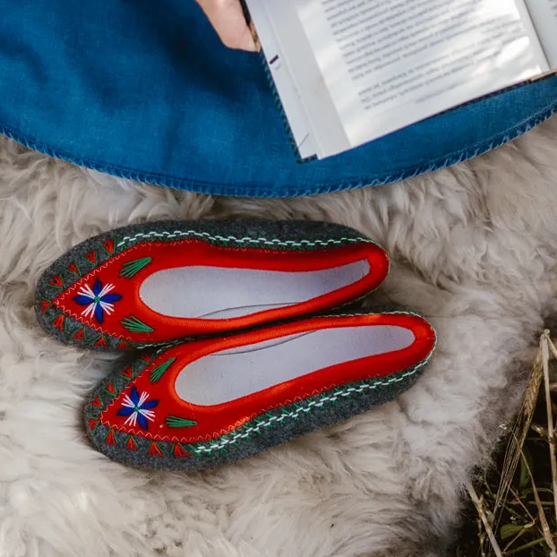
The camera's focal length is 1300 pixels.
The estimated depth of the point at x=357, y=507 from the camera is 912 millimetres.
distance from the point at x=216, y=362 to the felt slipper located at x=201, y=279 is roughly 62 millimetres
The vector from the point at x=92, y=522 to the point at x=244, y=81 has a length of 319 millimetres.
From the viewpoint of this photo, the felt slipper located at x=201, y=279 is 958 millimetres away.
